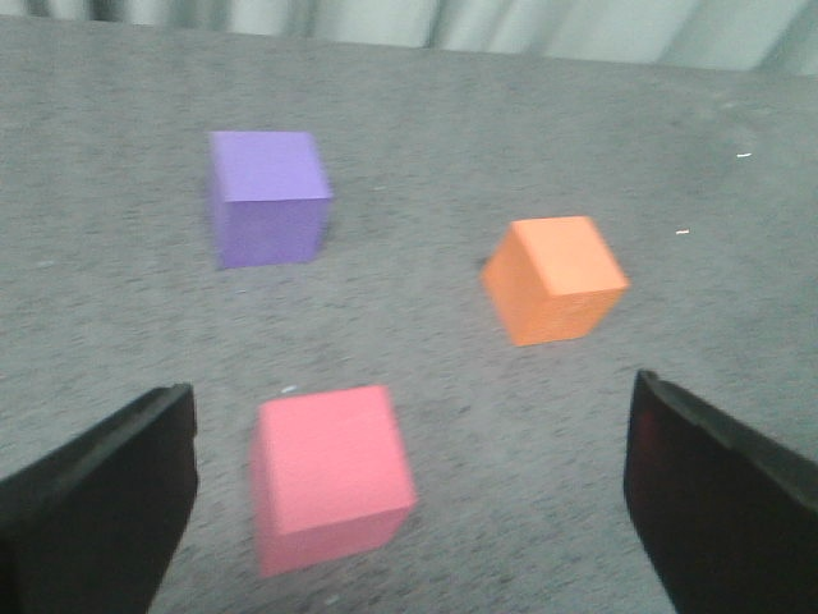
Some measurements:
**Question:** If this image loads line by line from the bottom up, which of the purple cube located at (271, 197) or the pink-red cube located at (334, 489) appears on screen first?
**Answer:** The pink-red cube

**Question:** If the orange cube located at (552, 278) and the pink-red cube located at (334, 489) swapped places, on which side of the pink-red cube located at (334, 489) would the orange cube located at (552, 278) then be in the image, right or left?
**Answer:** Left

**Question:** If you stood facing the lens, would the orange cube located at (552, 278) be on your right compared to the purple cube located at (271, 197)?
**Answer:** No

